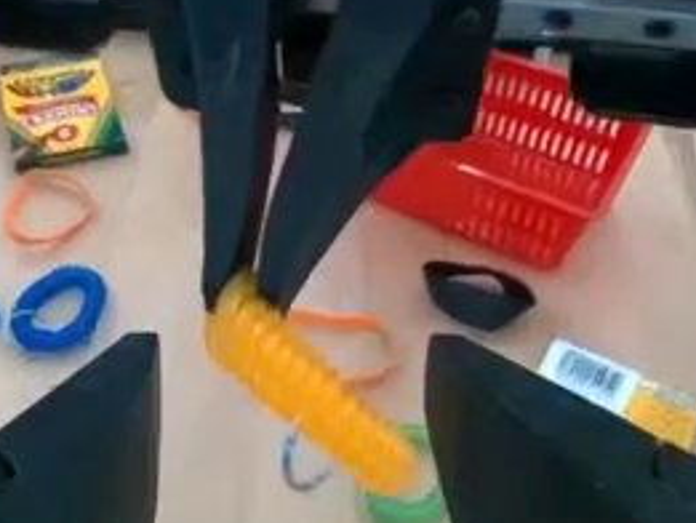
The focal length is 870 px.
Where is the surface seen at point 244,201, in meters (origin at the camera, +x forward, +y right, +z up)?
(0.153, -0.019, 0.011)

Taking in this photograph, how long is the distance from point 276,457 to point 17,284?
6.89 inches

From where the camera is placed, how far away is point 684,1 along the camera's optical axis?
185mm

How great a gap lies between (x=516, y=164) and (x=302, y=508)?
26.6cm

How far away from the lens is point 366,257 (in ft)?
1.604

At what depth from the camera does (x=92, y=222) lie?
0.491 m

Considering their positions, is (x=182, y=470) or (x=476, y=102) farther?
(x=182, y=470)

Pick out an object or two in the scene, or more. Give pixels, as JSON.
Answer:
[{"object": "yellow coiled plastic cord", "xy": [305, 382]}]

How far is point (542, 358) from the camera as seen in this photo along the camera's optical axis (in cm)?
44.9

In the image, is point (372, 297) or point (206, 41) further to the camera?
point (372, 297)

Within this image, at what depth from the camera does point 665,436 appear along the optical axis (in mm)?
410

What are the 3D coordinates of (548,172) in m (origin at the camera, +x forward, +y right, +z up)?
(0.540, 0.117, 0.054)

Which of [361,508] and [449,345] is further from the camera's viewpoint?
[361,508]

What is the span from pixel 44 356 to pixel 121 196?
4.86 inches

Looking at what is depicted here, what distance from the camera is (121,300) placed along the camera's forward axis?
45.3 cm

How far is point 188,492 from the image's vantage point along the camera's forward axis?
380mm

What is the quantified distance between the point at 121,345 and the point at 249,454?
30.9 centimetres

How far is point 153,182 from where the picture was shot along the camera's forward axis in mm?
519
